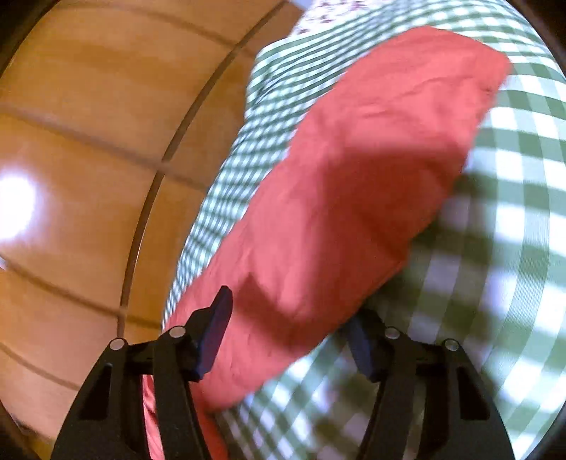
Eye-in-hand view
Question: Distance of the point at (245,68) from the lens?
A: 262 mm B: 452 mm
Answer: B

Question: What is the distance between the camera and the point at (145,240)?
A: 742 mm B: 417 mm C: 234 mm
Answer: B

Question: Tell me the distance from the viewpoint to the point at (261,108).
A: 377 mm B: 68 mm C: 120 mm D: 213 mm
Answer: A

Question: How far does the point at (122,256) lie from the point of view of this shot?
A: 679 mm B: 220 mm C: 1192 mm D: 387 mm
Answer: D

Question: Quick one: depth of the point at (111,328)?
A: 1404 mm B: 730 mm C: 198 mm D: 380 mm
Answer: D

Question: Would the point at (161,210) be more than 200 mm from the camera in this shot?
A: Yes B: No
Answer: A

